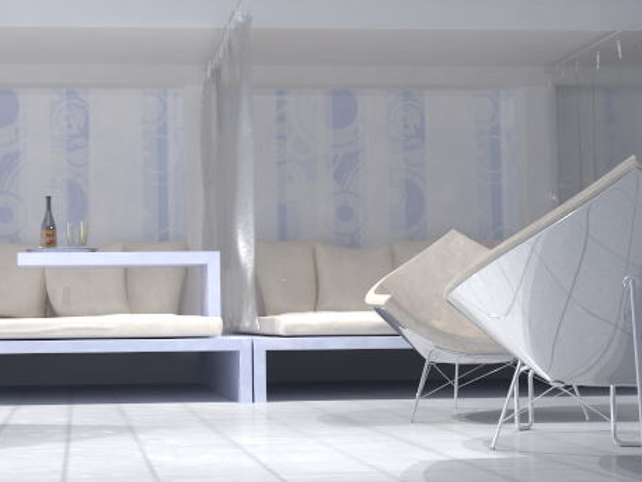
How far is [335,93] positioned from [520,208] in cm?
142

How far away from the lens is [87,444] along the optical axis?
3806mm

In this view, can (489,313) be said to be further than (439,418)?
No

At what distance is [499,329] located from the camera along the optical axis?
10.9 feet

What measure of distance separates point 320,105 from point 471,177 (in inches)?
43.5

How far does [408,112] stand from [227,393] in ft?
9.20

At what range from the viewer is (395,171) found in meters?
8.25

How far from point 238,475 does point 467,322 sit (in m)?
2.24

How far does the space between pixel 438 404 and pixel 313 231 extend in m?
2.67

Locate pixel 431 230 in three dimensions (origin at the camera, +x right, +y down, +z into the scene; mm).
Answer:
(710, -68, 8266)

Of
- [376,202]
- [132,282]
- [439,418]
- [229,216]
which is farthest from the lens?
[376,202]

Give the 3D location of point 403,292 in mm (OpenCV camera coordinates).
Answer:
(328, 208, 5122)

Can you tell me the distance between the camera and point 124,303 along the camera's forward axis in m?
7.39

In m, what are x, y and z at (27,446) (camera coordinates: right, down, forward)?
(-0.90, 0.64, 3.76)

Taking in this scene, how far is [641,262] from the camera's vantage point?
3.09 metres

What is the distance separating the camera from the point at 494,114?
8.41 meters

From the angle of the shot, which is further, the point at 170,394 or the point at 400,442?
the point at 170,394

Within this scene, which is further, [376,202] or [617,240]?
[376,202]

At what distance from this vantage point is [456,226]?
27.2ft

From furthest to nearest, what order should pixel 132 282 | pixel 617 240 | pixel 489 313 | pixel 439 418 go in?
pixel 132 282 > pixel 439 418 > pixel 489 313 > pixel 617 240

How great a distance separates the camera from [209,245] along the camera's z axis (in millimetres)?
7388

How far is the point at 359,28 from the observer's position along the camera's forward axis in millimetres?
7019

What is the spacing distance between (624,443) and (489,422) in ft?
3.01
